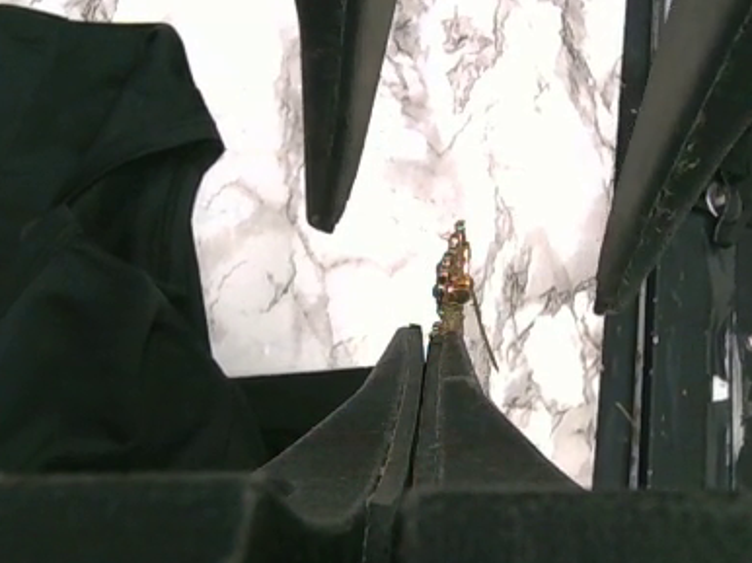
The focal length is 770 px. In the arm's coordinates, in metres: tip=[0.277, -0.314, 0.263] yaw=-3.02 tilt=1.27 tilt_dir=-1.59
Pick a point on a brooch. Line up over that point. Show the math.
Brooch: at (456, 285)
Spot straight below the gripper: (248, 460)
Offset right in the picture ≈ 0.002 m
Offset up in the picture ≈ 0.011 m
Picture right, in the arm's axes = (cos(yaw), sin(yaw)) = (cos(-3.02), sin(-3.02)) = (-0.993, -0.121)
Picture up, in the arm's axes = (-sin(yaw), cos(yaw)) = (0.121, -0.993)
Move = offset right × picture right + offset up × picture up = 0.002 × (-0.993, -0.121) + 0.011 × (0.121, -0.993) = (-0.001, -0.011) m
Goal = tip + move = (0.277, -0.314) + (-0.001, -0.011) = (0.276, -0.325) m
Length of the move = √((-0.001)² + (-0.011)²) = 0.011 m
Lined up before moving (within 0.02 m)? 0.011 < 0.02, so yes
